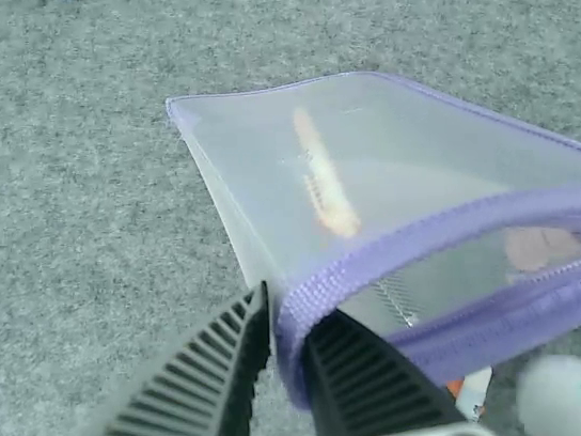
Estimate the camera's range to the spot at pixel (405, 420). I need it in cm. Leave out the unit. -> 8.3
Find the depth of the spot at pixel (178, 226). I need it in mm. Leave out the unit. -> 281
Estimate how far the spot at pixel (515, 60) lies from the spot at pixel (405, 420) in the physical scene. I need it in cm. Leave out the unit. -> 28.2
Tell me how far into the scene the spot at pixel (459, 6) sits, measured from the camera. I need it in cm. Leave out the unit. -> 31.1
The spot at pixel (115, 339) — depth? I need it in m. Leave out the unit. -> 0.266
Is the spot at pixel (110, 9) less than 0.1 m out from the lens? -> No
